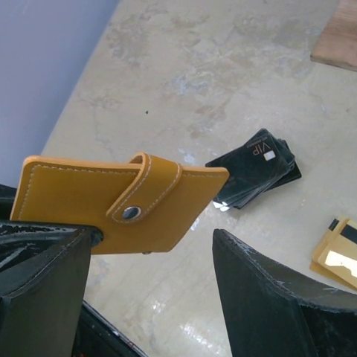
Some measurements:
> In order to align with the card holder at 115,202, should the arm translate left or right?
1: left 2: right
1
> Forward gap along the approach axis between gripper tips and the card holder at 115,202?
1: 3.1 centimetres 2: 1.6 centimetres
2
